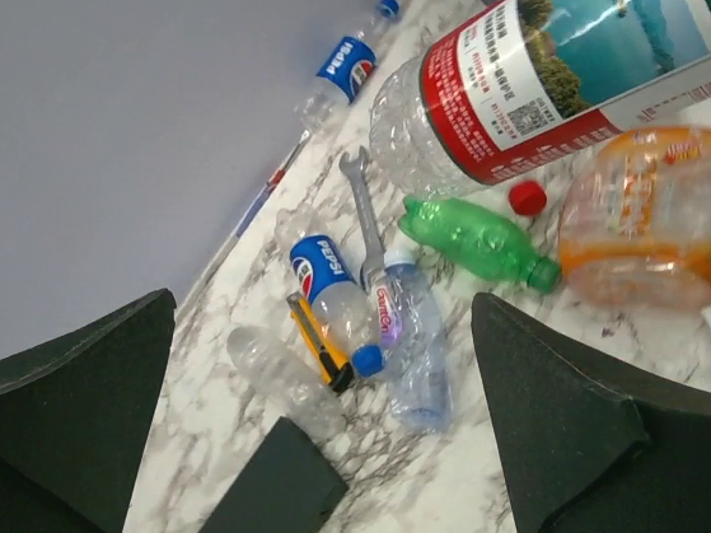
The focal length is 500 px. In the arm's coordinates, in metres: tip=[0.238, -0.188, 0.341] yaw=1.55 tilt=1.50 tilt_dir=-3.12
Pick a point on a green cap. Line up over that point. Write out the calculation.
Green cap: pixel (546, 274)
Spot straight below the gripper: (583, 474)
Offset right in the picture ≈ 0.017 m, after correcting for the viewing angle (in raw pixels, the point is left of the landing spot)
Offset up in the picture ≈ 0.150 m
Picture right, in the arm's axes = (cos(yaw), sin(yaw)) = (cos(1.55), sin(1.55)) = (0.021, 1.000)
Picture up, in the arm's axes = (-sin(yaw), cos(yaw)) = (-1.000, 0.021)
Move = offset right × picture right + offset up × picture up = 0.017 × (0.021, 1.000) + 0.150 × (-1.000, 0.021) = (-0.150, 0.020) m
New position = tip + move = (0.238, -0.188) + (-0.150, 0.020) = (0.088, -0.168) m
Distance to move = √((-0.150)² + 0.020²) = 0.151 m
Lined up already (within 0.02 m)? 0.151 ≥ 0.02, so no
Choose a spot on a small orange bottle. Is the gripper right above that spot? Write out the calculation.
Small orange bottle: pixel (650, 225)
Spot straight below the gripper: (583, 474)
Offset right in the picture ≈ 0.102 m
Offset up in the picture ≈ 0.153 m
Picture right, in the arm's axes = (cos(yaw), sin(yaw)) = (cos(1.55), sin(1.55)) = (0.021, 1.000)
Picture up, in the arm's axes = (-sin(yaw), cos(yaw)) = (-1.000, 0.021)
Move = offset right × picture right + offset up × picture up = 0.102 × (0.021, 1.000) + 0.153 × (-1.000, 0.021) = (-0.151, 0.105) m
New position = tip + move = (0.238, -0.188) + (-0.151, 0.105) = (0.087, -0.083) m
Distance to move = √((-0.151)² + 0.105²) = 0.184 m
Lined up (within 0.02 m)? 0.184 ≥ 0.02, so no
